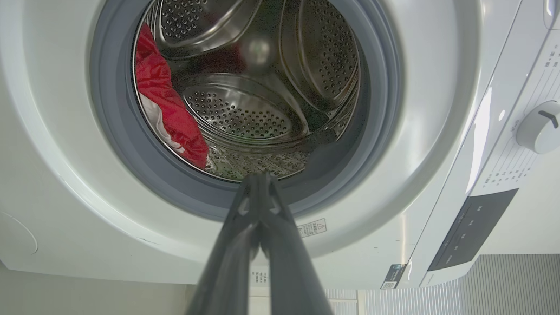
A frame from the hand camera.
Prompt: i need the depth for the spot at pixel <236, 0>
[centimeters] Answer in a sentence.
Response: The distance between the lens and the spot at pixel <236, 0> is 58.4 centimeters.

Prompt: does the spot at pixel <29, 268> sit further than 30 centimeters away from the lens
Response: Yep.

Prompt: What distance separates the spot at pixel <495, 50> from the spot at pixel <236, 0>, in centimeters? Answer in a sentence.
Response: Between the spot at pixel <495, 50> and the spot at pixel <236, 0>, the distance is 50.2 centimeters.

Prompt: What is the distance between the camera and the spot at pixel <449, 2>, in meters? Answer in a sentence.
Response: The depth of the spot at pixel <449, 2> is 0.254 meters.

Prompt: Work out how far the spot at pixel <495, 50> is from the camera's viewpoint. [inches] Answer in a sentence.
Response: The camera is separated from the spot at pixel <495, 50> by 10.4 inches.

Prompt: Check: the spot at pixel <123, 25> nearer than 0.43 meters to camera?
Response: Yep.

